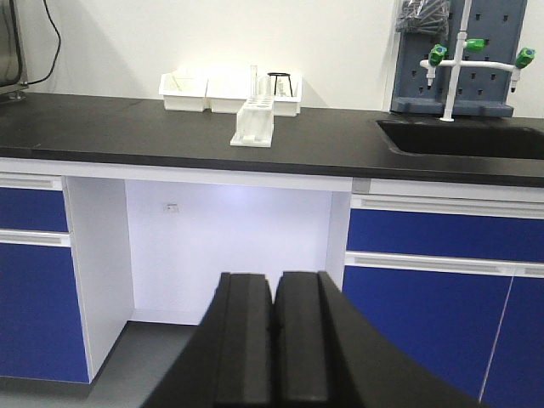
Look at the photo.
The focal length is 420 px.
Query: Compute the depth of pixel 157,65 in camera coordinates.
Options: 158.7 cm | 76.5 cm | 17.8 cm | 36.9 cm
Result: 158.7 cm
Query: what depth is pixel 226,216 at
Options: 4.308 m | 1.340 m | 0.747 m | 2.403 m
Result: 1.340 m
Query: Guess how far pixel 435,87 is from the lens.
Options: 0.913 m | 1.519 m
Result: 1.519 m
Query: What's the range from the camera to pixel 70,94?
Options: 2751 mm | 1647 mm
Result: 1647 mm
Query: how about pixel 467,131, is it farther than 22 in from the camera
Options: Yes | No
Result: Yes
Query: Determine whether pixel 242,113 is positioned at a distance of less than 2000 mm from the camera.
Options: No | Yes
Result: Yes
